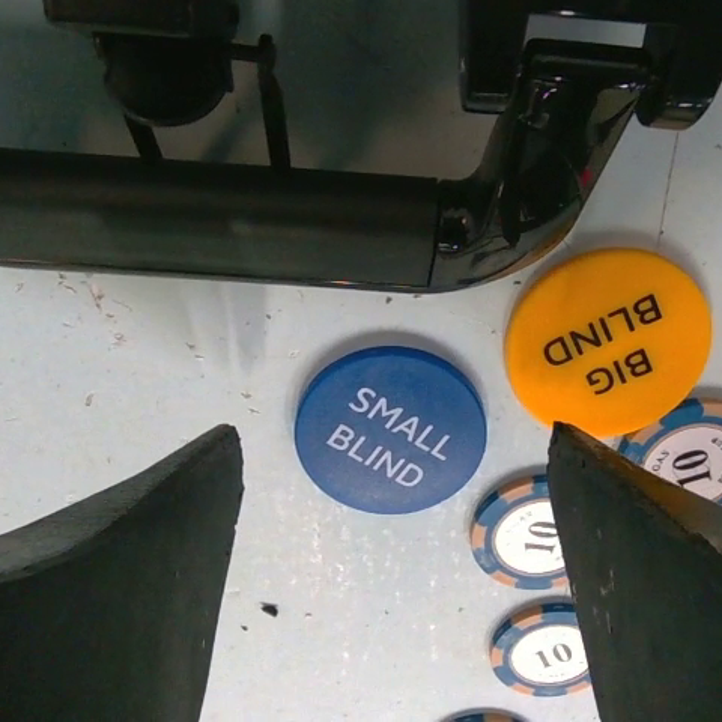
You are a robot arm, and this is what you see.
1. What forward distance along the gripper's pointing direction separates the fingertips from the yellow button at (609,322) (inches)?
0.8 in
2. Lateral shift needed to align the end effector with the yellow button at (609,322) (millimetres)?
Right: 50 mm
